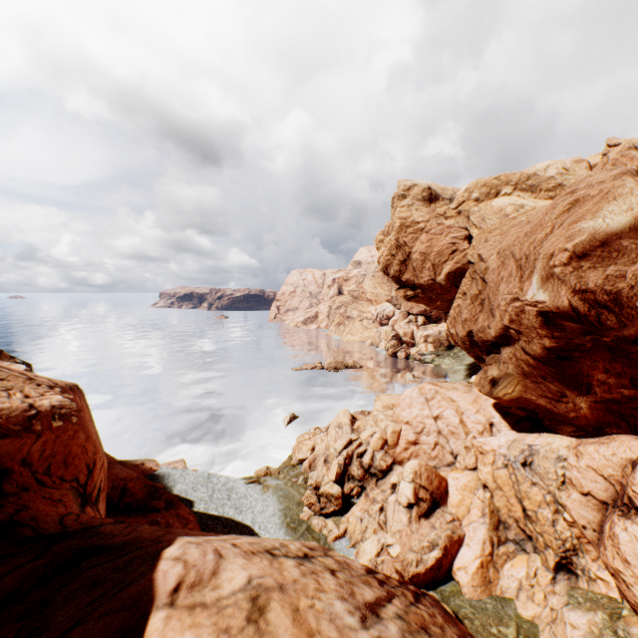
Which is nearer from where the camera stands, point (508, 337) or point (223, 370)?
point (508, 337)

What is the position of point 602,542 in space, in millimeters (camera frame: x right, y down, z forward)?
(14239, 11236, 16016)

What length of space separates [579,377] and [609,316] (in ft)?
15.0

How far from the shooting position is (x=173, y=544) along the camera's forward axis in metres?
5.76

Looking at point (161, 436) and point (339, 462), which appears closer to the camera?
point (339, 462)

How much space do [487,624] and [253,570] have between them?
22.0 meters

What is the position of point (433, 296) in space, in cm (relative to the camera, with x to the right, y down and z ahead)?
(2091, -411, 5844)

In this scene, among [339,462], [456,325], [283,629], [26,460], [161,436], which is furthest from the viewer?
[161,436]

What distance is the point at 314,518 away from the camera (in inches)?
1043

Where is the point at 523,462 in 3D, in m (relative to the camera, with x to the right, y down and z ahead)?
(13.70, 9.56, 21.33)

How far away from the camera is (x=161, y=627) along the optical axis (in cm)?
431

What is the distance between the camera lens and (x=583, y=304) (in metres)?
15.6

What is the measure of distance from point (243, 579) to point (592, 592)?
78.0 ft

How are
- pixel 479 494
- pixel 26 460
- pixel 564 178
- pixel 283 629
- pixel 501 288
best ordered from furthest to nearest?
pixel 564 178, pixel 479 494, pixel 501 288, pixel 26 460, pixel 283 629

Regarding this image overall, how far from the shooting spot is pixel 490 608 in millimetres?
19516

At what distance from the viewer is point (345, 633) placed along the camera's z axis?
15.2 feet

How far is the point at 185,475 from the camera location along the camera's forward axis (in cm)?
3312

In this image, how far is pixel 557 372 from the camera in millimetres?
18531

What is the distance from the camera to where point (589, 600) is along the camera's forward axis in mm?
17312

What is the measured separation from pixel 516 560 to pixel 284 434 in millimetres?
28582

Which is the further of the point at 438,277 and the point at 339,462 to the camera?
the point at 438,277

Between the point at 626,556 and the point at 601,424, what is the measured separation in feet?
22.4

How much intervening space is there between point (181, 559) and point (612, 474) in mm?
22280
